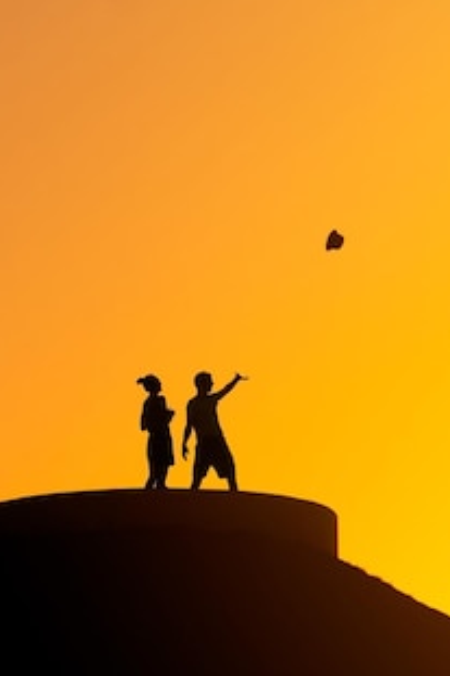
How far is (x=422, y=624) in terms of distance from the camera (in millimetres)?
20994

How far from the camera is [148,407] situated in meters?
22.0

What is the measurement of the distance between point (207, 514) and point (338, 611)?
191cm

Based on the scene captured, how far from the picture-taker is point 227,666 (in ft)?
59.6

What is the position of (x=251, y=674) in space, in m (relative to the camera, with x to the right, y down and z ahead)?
(0.23, 3.05, 18.03)

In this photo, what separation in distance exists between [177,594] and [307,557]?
7.67 ft

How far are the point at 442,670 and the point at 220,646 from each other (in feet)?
8.00

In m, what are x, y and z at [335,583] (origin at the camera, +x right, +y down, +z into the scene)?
(1.17, 2.61, 21.17)

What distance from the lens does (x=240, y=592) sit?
784 inches

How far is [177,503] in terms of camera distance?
69.7 ft

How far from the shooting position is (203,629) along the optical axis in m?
18.9

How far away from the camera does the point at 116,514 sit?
21117 mm

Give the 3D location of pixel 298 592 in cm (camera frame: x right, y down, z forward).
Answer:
(75, 260, 2037)

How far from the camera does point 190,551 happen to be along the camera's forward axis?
20.7 meters

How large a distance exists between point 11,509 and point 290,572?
10.1 ft

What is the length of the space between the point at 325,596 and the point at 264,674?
2.60 metres

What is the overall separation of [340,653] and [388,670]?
0.48m

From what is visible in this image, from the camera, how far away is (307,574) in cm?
2101
